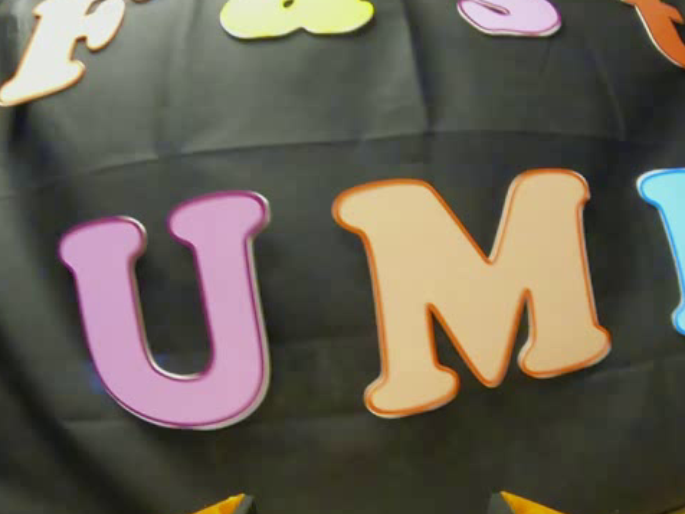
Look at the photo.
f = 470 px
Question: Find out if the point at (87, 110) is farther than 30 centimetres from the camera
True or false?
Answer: True

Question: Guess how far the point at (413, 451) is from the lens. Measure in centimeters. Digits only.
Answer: 50.8

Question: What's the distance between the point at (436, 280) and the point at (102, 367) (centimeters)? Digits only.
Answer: 43.5

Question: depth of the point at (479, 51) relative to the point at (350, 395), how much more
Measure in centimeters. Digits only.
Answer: 10.7

